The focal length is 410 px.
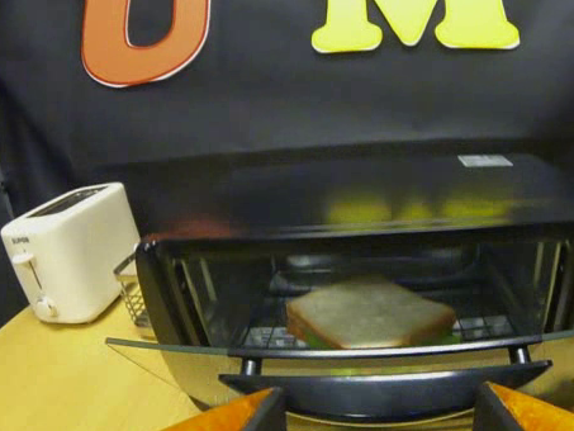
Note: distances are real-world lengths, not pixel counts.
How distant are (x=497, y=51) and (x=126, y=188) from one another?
0.648 m

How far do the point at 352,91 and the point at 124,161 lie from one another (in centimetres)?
39.9

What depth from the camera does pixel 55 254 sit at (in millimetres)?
430

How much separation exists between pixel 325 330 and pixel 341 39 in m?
0.466

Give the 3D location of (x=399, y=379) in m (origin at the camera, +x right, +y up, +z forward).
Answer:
(0.039, -0.070, 0.135)

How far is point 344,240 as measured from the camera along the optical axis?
0.212 metres

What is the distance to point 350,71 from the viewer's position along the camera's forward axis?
1.806 feet

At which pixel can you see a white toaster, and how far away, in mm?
[72, 251], 449 mm

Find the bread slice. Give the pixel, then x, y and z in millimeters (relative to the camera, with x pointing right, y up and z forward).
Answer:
[368,313], at (59, -85, 293)

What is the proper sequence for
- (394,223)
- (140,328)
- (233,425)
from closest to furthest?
(233,425) → (394,223) → (140,328)

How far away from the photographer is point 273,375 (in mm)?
149

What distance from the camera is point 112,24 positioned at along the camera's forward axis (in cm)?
59.8

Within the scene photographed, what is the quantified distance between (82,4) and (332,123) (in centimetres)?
56.2

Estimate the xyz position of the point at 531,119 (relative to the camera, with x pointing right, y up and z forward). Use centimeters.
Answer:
(36.1, 17.1, 51.3)

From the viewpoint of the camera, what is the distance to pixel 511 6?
47.4 centimetres

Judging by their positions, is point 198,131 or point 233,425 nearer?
point 233,425

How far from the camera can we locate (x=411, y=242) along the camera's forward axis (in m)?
0.205

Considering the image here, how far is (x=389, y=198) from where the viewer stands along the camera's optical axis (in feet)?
0.872

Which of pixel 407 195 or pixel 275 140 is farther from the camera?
pixel 275 140

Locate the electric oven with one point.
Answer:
(392, 263)
